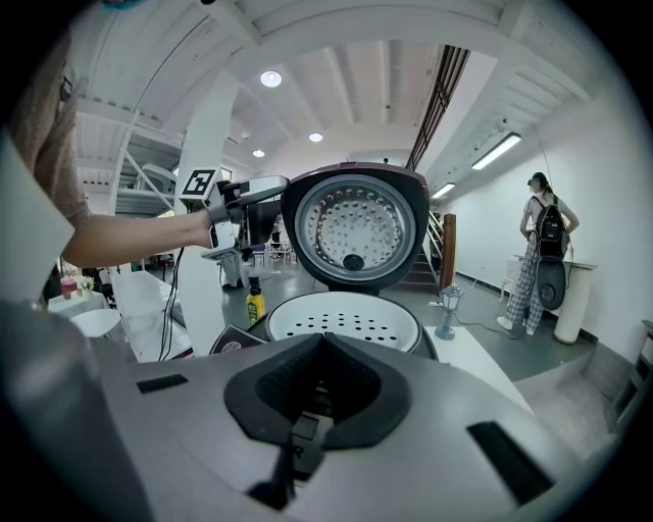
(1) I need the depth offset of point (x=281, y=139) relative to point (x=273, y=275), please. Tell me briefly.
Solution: Looks like 2.63 metres.
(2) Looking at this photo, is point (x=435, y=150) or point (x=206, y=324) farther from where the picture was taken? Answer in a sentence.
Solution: The more distant is point (x=435, y=150).
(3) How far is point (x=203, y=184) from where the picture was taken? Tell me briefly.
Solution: Approximately 0.19 metres.
